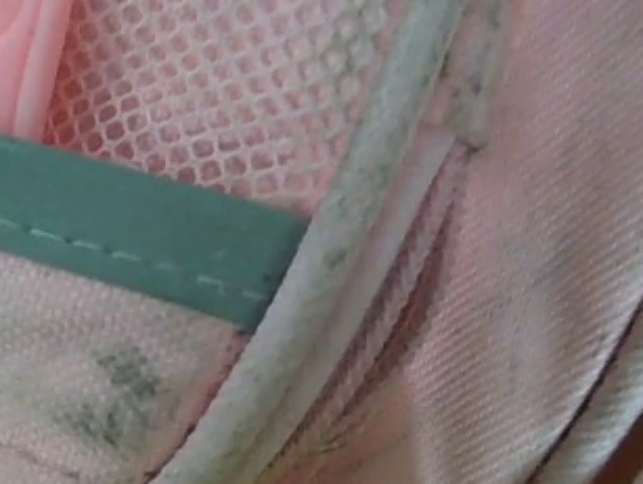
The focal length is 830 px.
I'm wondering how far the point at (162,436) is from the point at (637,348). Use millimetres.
The distance of the point at (637,348) from the point at (162,436) is about 50 mm.
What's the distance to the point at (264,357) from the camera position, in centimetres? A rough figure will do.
Looking through the camera, the point at (264,357) is about 7 cm away.
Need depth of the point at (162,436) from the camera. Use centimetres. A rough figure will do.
From the lens, the point at (162,436) is about 7 cm away.
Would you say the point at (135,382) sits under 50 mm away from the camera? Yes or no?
no
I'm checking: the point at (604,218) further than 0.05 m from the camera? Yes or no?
yes
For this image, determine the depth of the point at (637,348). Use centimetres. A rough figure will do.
The distance between the lens and the point at (637,348) is 9 cm.
